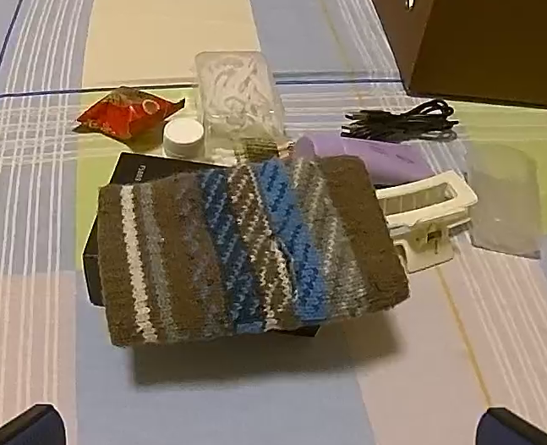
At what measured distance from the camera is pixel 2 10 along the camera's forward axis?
527 millimetres

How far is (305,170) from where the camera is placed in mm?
324

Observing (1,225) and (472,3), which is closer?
(1,225)

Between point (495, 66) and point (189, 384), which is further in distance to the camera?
point (495, 66)

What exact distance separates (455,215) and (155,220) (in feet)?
0.609

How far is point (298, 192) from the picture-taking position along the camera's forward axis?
31.6 centimetres

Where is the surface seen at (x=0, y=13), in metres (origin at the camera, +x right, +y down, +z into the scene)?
(-0.251, -0.197, 0.524)

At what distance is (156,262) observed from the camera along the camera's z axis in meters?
0.289

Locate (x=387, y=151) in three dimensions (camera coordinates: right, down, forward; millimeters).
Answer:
(76, -48, 416)

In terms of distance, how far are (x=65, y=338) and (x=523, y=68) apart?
15.78 inches

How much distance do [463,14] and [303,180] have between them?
0.220 metres

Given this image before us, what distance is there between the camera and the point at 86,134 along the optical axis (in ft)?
1.418

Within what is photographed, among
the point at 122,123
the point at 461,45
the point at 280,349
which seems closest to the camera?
the point at 280,349

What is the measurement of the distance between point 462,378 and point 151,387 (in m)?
0.169

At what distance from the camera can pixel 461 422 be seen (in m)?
0.314

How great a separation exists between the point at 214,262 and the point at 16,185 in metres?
0.183

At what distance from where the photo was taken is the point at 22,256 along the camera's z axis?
0.357m

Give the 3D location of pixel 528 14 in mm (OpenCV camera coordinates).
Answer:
(195, -161, 438)

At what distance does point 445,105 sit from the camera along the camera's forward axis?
473mm

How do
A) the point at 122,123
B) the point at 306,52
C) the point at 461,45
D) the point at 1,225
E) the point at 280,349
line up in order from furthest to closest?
the point at 306,52 → the point at 461,45 → the point at 122,123 → the point at 1,225 → the point at 280,349

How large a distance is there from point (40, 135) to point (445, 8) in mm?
307

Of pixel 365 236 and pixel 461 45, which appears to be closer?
pixel 365 236

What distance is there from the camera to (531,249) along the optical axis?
0.403m
